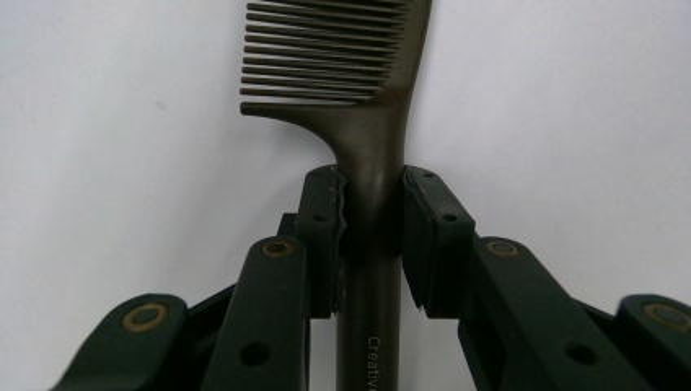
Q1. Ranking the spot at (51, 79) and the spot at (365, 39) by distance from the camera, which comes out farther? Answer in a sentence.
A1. The farther one is the spot at (51, 79).

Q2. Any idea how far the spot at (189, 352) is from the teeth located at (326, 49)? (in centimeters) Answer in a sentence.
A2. I'd say 7 centimetres.

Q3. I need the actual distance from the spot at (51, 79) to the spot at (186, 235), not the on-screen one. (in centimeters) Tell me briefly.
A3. approx 6 centimetres

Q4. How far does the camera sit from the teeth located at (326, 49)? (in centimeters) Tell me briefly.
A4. Looks like 9 centimetres.

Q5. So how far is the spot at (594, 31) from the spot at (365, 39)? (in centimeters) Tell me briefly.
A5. Somewhere around 7 centimetres.

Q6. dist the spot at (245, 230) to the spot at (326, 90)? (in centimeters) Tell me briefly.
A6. Approximately 5 centimetres.

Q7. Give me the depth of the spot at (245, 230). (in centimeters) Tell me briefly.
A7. Depth: 11 centimetres.

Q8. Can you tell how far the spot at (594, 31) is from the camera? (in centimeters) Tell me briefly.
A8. About 10 centimetres from the camera.

